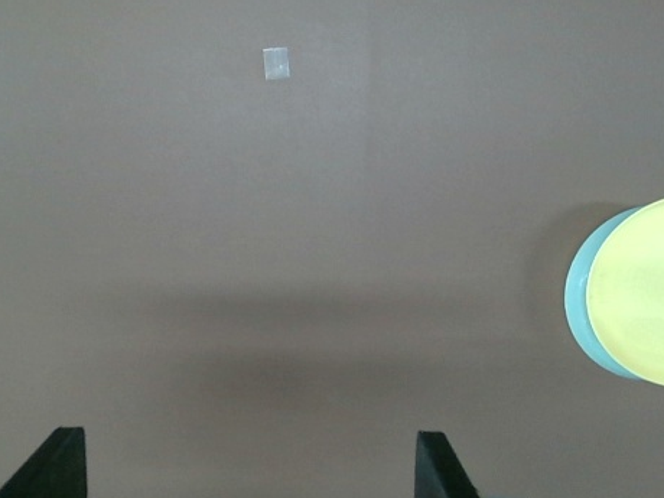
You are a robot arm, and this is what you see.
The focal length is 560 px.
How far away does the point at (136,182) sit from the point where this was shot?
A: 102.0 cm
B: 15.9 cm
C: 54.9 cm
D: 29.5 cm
C
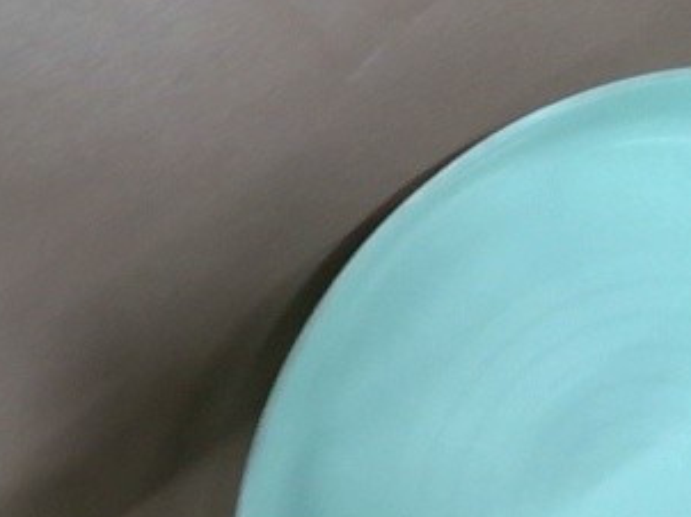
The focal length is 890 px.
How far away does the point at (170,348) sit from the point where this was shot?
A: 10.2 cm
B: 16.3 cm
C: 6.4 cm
B
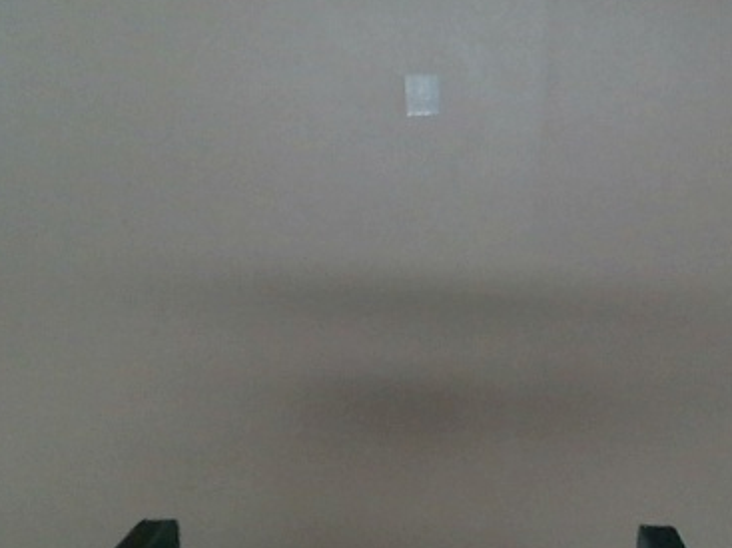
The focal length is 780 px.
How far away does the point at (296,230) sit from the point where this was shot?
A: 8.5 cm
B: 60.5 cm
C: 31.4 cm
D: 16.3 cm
B
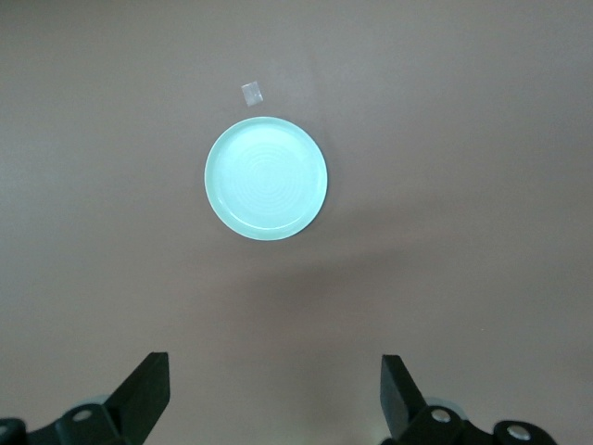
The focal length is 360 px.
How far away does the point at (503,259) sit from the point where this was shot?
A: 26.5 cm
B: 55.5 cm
B
